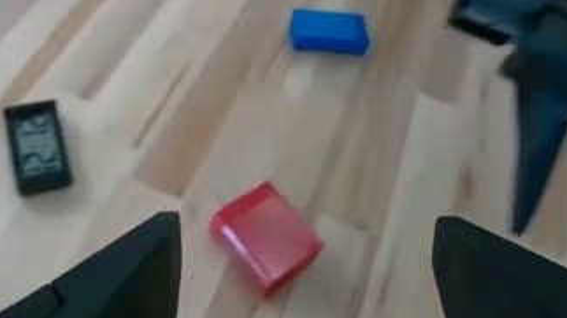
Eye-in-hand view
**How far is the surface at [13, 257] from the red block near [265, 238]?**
I'd say 15.1 centimetres.

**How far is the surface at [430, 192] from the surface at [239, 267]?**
I'd say 15.6 centimetres.

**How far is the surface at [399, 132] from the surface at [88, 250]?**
I'd say 24.6 centimetres.

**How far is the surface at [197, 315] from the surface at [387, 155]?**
I'd say 18.7 centimetres.

